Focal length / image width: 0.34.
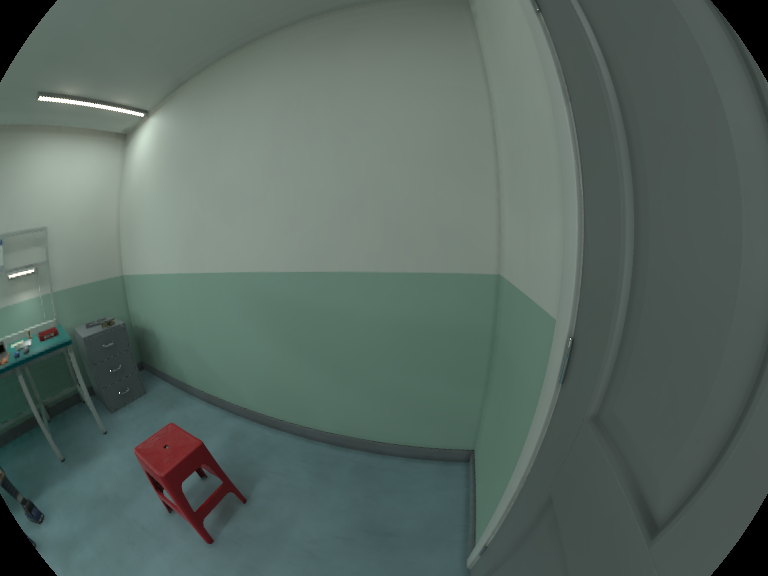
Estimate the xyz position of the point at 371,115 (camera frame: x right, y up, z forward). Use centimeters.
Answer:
(-5.7, 79.1, 102.4)

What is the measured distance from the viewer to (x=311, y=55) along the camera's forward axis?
3.301ft

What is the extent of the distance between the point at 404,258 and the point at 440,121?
637mm

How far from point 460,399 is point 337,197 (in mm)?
1141

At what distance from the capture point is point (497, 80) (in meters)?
0.711

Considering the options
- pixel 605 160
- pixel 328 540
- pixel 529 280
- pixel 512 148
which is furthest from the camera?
pixel 328 540

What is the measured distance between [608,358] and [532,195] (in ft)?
1.546

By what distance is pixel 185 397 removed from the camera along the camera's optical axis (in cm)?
173.2

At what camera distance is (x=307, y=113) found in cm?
108.6

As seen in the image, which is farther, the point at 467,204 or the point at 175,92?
the point at 175,92

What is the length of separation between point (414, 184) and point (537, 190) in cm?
60.5

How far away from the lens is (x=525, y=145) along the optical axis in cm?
57.4

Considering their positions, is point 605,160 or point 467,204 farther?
point 467,204

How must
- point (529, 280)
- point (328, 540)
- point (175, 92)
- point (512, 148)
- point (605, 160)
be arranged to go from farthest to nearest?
point (175, 92) → point (328, 540) → point (512, 148) → point (529, 280) → point (605, 160)

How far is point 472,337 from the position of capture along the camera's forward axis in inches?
44.18

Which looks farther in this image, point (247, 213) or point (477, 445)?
point (247, 213)

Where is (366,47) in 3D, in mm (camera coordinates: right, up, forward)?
(-89, 1229, 941)

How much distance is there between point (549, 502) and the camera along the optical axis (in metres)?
0.312

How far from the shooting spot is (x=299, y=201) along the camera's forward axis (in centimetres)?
118.7

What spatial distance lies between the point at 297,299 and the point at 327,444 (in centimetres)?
95.9

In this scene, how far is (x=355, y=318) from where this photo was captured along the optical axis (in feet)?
4.058

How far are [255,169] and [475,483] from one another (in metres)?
1.998

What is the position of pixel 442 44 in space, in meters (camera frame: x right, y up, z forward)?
(0.283, 1.179, 0.860)
